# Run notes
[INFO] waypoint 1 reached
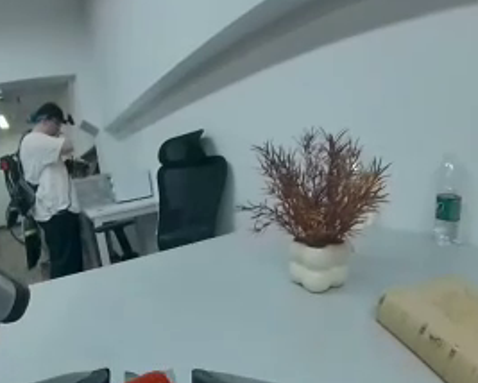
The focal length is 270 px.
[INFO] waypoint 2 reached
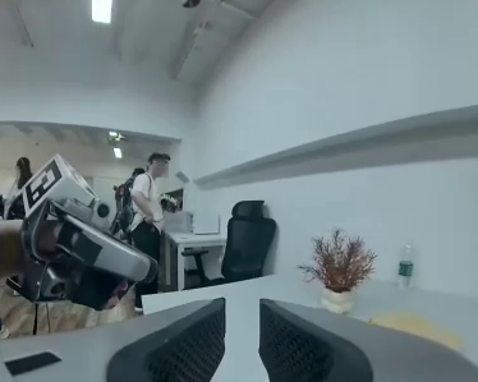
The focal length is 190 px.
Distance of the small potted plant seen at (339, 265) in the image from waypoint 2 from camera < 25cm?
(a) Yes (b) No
b
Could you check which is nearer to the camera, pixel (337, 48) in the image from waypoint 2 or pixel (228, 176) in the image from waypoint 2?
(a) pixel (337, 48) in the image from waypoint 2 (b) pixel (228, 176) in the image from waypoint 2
a
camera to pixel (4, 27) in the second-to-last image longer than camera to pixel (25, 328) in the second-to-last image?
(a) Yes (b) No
a
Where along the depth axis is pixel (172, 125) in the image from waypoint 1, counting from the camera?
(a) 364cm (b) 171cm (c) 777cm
b
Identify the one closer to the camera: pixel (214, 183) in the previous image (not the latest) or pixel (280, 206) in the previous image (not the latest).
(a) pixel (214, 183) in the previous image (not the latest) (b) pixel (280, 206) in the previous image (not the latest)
b
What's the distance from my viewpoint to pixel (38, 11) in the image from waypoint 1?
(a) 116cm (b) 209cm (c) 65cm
b
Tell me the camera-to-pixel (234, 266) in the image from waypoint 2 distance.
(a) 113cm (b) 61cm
a
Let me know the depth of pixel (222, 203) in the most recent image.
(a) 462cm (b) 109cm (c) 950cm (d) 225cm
d
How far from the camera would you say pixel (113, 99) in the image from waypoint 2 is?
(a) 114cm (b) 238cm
b
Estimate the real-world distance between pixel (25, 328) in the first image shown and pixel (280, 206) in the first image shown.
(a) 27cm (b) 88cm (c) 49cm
c
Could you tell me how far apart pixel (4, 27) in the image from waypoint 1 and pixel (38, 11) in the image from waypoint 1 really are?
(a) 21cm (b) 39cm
b
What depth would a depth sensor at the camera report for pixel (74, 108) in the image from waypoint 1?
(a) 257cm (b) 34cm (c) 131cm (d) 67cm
a
